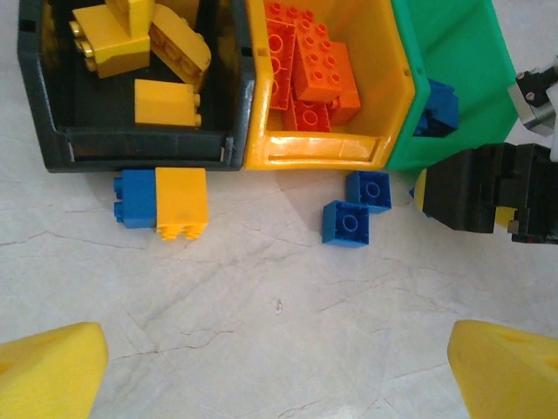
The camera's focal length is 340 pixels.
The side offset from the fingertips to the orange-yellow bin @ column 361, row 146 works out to 2.7 inches right.
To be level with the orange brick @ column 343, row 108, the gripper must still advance 8.8 inches.
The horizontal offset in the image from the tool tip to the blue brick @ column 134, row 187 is 3.4 inches left.
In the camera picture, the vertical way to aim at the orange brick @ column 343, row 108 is up.
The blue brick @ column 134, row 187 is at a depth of 8.3 inches.
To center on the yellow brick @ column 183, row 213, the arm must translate left.
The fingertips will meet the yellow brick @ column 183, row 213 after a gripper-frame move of 2.3 inches left, 0.9 inches down and 4.9 inches forward.
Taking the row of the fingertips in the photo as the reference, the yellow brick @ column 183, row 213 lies above it.
